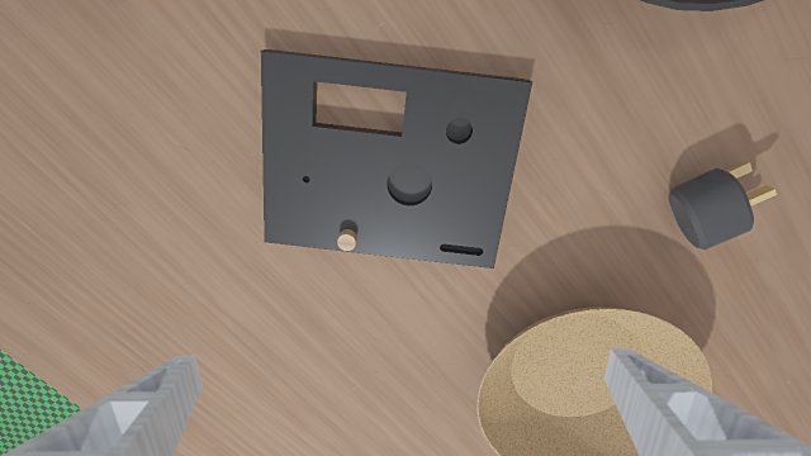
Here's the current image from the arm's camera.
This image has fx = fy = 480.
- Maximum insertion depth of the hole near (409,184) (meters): 0.007
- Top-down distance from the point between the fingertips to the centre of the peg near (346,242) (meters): 0.083
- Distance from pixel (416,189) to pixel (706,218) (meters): 0.176
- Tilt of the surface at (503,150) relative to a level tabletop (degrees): 0
